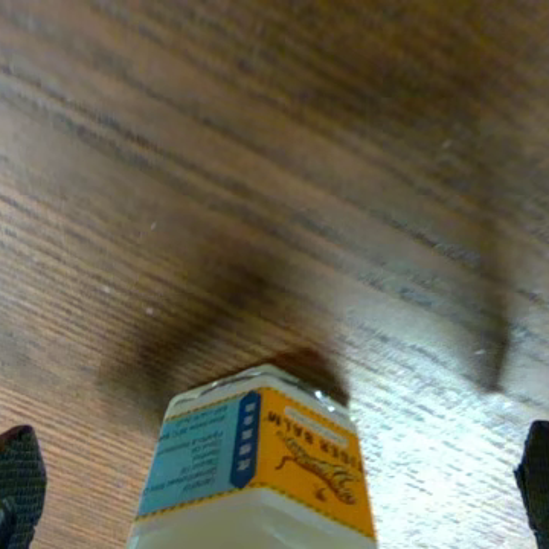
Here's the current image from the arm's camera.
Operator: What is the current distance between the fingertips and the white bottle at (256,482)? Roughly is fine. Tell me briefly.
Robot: Roughly 2 centimeters.
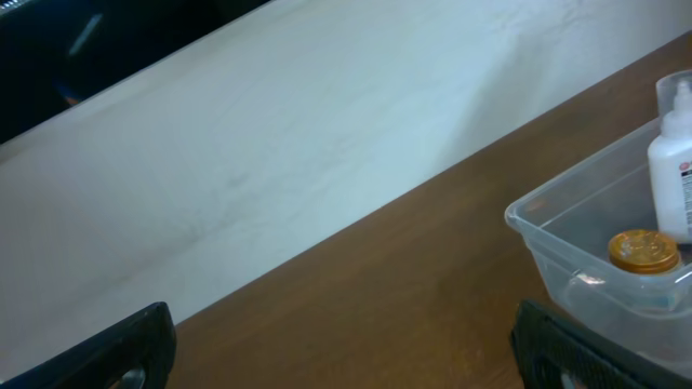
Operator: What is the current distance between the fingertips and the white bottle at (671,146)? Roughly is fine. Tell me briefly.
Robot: Roughly 31 centimeters.
